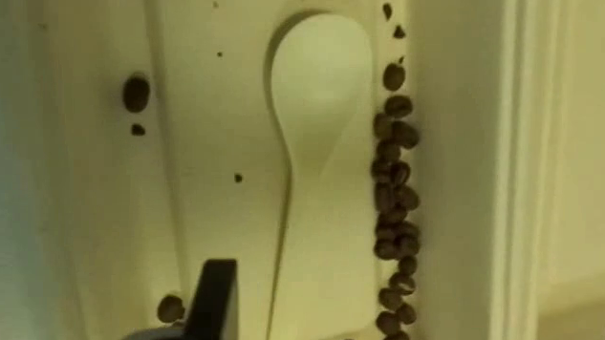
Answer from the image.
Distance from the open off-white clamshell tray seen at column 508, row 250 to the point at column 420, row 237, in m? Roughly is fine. The open off-white clamshell tray seen at column 508, row 250 lies at a distance from the point at column 420, row 237 of about 0.04 meters.
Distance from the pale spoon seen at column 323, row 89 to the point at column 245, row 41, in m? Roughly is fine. The pale spoon seen at column 323, row 89 lies at a distance from the point at column 245, row 41 of about 0.03 meters.
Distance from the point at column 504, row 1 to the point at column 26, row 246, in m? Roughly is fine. The point at column 504, row 1 lies at a distance from the point at column 26, row 246 of about 0.18 meters.
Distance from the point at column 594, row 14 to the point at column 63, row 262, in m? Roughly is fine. The point at column 594, row 14 lies at a distance from the point at column 63, row 262 of about 0.23 meters.
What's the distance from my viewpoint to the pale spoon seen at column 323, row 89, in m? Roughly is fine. From the lens, the pale spoon seen at column 323, row 89 is about 0.25 meters away.
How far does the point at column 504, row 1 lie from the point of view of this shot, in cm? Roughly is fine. From the viewpoint of this photo, the point at column 504, row 1 is 24 centimeters away.
